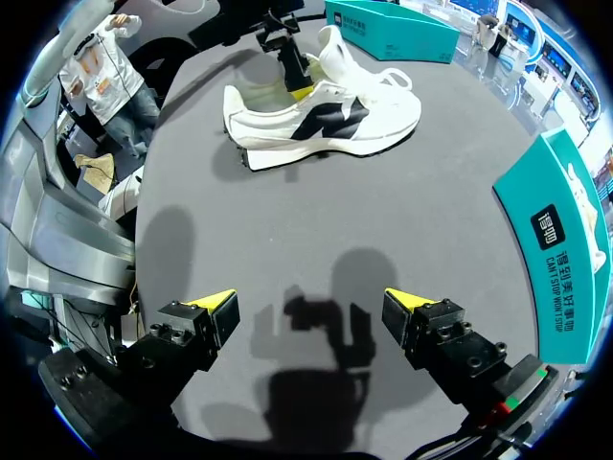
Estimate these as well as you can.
Query: Please tell me the depth of the spot at (219,186) as seen from the camera.
Result: about 0.28 meters
Query: Which object, the spot at (401,369) or the spot at (436,312), has more distance to the camera?
Result: the spot at (401,369)
Query: How much farther into the scene does the spot at (304,155) lie than the spot at (326,245)?
Result: about 0.04 meters
Query: Tell me the distance from the viewpoint to the spot at (170,229).
Result: about 0.26 meters
Query: how about the spot at (395,167), is it farther than 0.1 meters from the camera
Result: yes
